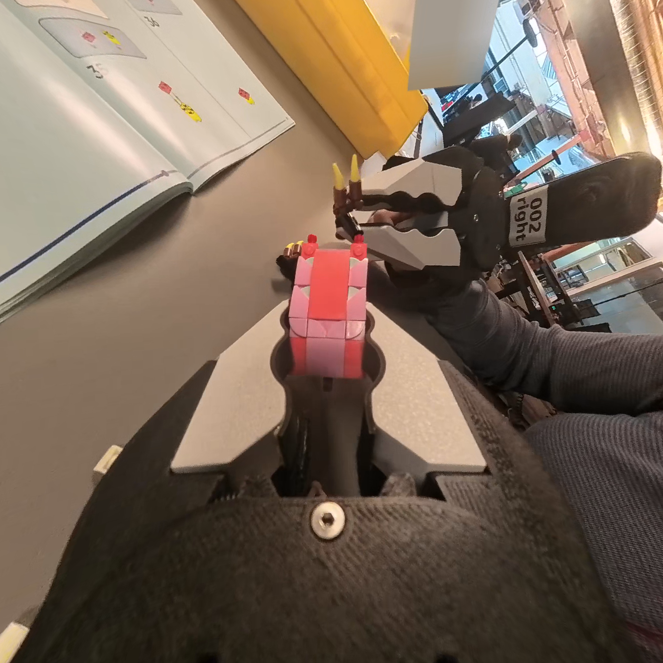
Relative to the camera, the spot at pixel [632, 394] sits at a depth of 0.290 metres.
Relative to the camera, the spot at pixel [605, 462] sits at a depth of 0.236 metres.
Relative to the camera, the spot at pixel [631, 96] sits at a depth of 4.102 metres.
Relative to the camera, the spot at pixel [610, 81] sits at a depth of 4.173 metres.
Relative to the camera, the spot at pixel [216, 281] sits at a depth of 0.149 metres.
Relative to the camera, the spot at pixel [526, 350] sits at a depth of 0.346 metres.
